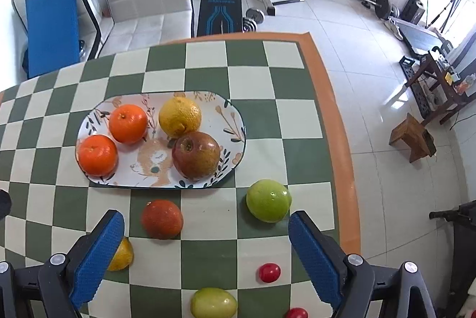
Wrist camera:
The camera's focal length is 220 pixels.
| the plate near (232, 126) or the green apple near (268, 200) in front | green apple |
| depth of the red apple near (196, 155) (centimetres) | 27.1 |
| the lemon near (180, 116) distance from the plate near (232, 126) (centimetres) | 8.4 |
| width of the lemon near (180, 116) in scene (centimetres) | 5.9 |
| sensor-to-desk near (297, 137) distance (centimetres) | 33.5 |
